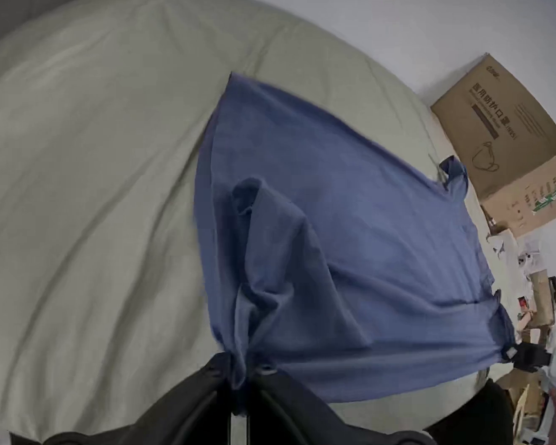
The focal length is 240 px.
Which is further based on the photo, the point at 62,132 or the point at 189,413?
the point at 62,132

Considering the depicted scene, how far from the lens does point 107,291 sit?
0.368ft

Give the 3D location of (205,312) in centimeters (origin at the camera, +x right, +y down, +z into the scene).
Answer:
(-4.6, 5.8, 14.1)

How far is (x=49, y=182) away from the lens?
11.8 cm

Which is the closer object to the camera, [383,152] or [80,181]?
[80,181]

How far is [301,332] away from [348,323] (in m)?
0.043

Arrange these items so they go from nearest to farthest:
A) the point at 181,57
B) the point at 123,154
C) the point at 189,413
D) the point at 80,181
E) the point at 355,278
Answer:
1. the point at 189,413
2. the point at 80,181
3. the point at 123,154
4. the point at 355,278
5. the point at 181,57

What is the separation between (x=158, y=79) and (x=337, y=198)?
0.770 feet

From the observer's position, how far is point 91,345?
0.309 ft

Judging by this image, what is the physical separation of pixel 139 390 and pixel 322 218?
0.203 meters

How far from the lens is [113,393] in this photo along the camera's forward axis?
88 millimetres

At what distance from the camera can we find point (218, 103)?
0.233 m

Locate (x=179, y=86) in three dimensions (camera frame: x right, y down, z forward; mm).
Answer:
(-100, -154, 222)

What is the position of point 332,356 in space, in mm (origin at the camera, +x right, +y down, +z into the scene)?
(47, 105, 168)

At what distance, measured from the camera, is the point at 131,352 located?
4.11 inches

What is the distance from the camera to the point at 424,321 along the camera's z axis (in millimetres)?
235

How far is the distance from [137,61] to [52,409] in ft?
1.150

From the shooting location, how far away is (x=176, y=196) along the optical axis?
0.163m

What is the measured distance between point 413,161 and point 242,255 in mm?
415

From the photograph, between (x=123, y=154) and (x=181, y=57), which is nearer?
(x=123, y=154)

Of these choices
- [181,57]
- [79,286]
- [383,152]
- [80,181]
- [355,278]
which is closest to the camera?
[79,286]

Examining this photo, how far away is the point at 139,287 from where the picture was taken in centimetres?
12.4

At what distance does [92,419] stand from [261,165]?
0.238 metres
